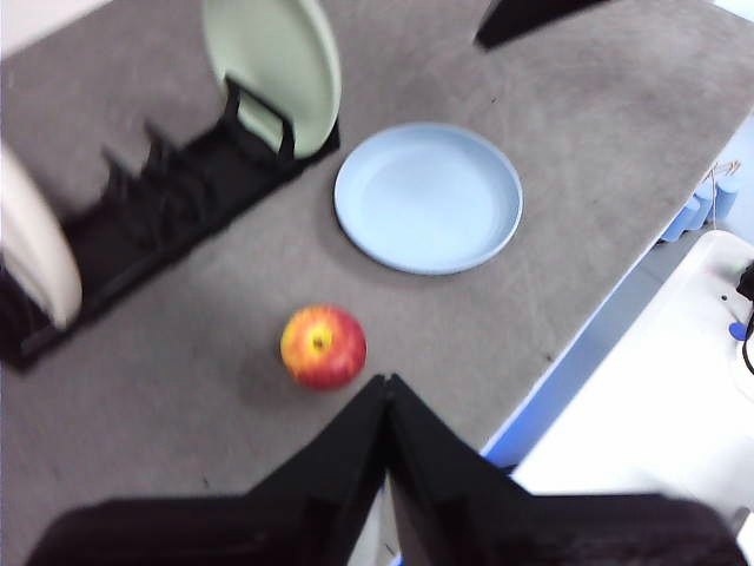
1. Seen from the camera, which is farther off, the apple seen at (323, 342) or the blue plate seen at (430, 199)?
The blue plate.
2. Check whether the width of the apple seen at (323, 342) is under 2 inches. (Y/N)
N.
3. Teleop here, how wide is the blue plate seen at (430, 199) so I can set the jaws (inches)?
7.9 inches.
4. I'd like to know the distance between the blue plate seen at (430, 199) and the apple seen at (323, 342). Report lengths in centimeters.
22.0 centimeters.
